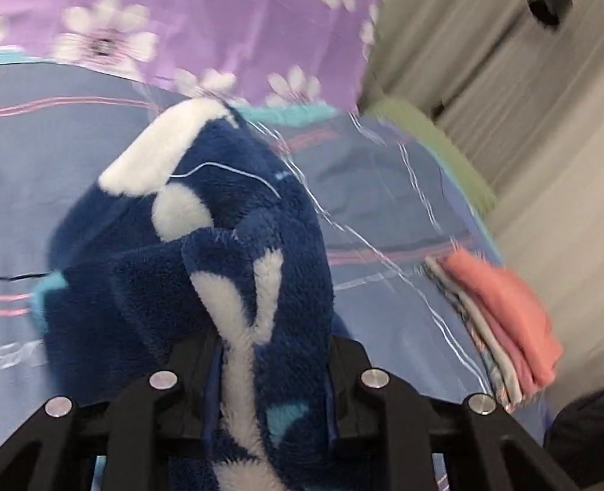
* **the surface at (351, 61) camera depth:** 1113 mm
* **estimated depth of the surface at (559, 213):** 943 mm
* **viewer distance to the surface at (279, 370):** 86 mm
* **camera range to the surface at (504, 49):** 1001 mm
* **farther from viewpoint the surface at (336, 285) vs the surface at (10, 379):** the surface at (336, 285)
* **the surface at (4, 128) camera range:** 333 mm
